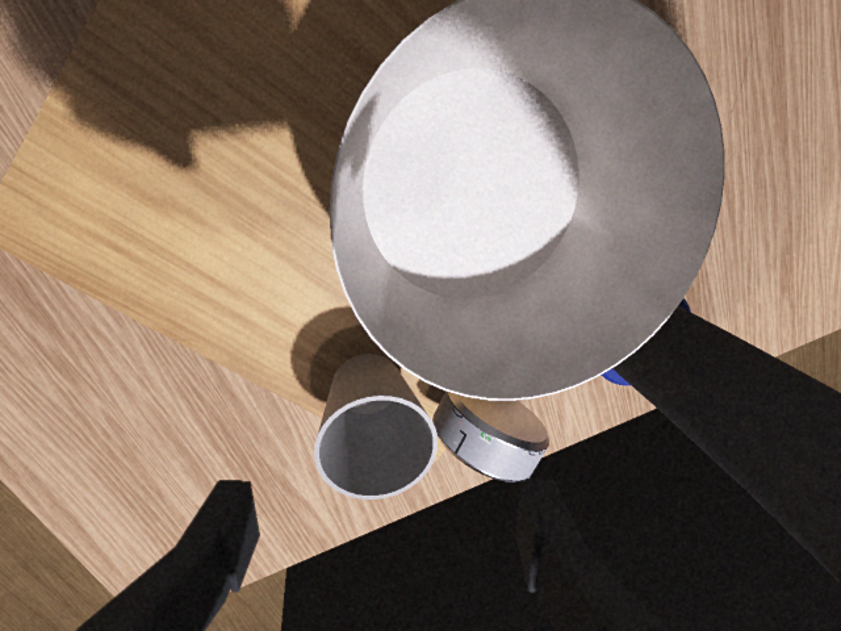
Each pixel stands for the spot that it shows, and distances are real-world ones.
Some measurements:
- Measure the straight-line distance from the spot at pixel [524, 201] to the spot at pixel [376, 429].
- 20 cm
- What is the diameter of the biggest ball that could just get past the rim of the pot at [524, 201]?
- 20 cm
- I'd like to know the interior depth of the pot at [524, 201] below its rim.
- 11 cm
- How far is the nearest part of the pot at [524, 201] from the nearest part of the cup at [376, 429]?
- 3 cm
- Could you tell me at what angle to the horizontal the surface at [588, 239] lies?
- 76°
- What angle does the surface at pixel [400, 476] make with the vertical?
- 8°
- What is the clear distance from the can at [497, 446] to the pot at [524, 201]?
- 5 cm
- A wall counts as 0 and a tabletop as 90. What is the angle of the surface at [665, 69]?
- 8°
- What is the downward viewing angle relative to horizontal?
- 66°
